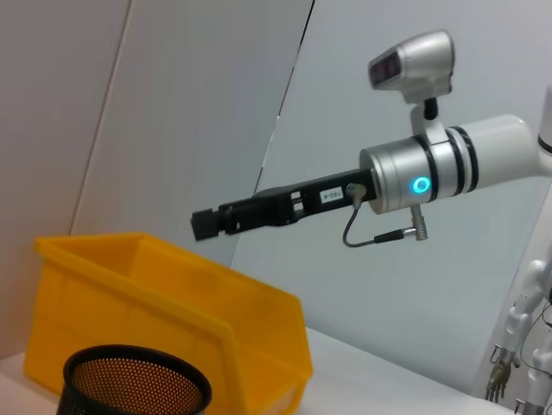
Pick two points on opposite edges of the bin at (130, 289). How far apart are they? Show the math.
Real span: about 23.9 cm
Opposite edges: (38, 290), (299, 401)
Span in the image = sqrt((299 - 38)^2 + (401 - 290)^2) = 284 px
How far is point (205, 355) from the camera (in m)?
0.42
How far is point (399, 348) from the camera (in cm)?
84.0
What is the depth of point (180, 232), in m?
0.72
